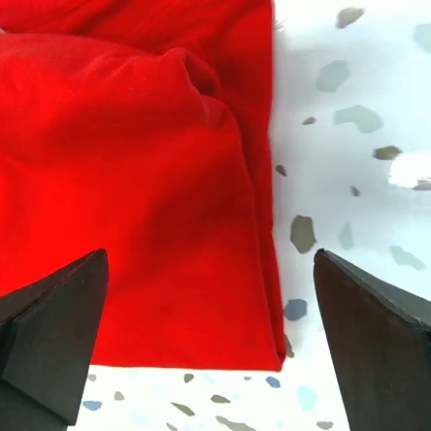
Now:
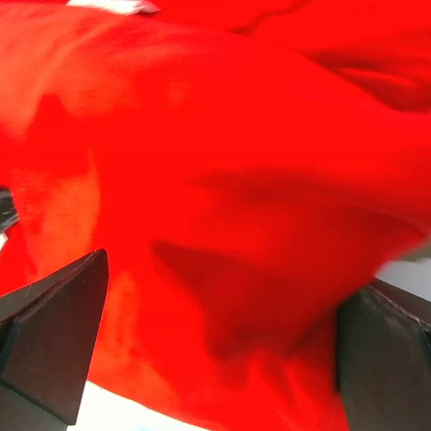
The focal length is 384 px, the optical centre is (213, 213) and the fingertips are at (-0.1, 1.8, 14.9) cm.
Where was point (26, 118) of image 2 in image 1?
out of view
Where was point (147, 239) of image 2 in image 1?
[58, 207]
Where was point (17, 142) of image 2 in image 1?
out of view
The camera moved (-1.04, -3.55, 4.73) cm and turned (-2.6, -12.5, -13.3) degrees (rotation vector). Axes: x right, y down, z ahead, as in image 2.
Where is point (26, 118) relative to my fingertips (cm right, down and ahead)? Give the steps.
Same point in image 1: out of view, so can't triangulate
Depth by eye ≈ 14.6 cm
Right of the camera = (x − centre x) × depth / focal length = (26 − 213) × 14.6 / 384 = -7.1 cm
Down from the camera = (y − centre y) × depth / focal length = (118 − 213) × 14.6 / 384 = -3.6 cm
From the fingertips = (right, down, depth) − fingertips = (-7.1, -3.6, 14.6) − (-0.1, 1.8, 14.9) = (-7.0, -5.4, -0.3) cm
Between the fingers? no
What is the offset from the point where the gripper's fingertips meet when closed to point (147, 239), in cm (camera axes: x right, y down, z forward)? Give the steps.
Same point in image 1: (58, 207)
Lens distortion: small
Without the rotation = (58, 207) rotated by (2.6, 12.5, 13.3) degrees = (155, 166)
Parallax in y = 166 − 239 = -73 px
Pixels from centre = 166 − 213 = -47 px
Depth = (focal length × move down − pixels from centre × move ahead) / parallax = (384 × (-3.55) − (-47) × 4.73) / (-73) = (-1363.2 − (-222.31)) / (-73) = -1140.89 / (-73) = 15.6 cm
Right of the camera = (x − centre x) × depth / focal length = (147 − 213) × 15.6 / 384 = -2.7 cm
Down from the camera = (y − centre y) × depth / focal length = (239 − 213) × 15.6 / 384 = 1.1 cm
From the fingertips = (right, down, depth) − fingertips = (-2.7, 1.1, 15.6) − (-0.1, 1.8, 14.9) = (-2.6, -0.7, 0.7) cm
Between the fingers? maybe
